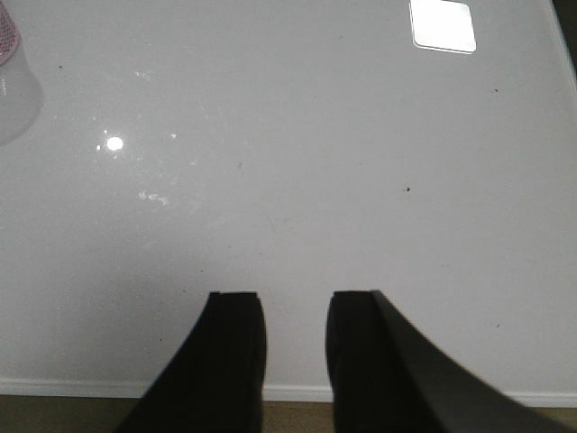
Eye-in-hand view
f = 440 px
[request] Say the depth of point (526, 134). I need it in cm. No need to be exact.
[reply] 44
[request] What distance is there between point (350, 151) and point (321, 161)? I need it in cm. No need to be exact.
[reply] 3
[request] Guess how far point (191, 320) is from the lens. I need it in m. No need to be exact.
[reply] 0.33
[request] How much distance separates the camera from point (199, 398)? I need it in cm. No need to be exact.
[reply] 7
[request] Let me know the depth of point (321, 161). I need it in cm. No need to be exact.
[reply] 40
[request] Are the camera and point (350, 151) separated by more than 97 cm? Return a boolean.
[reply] False
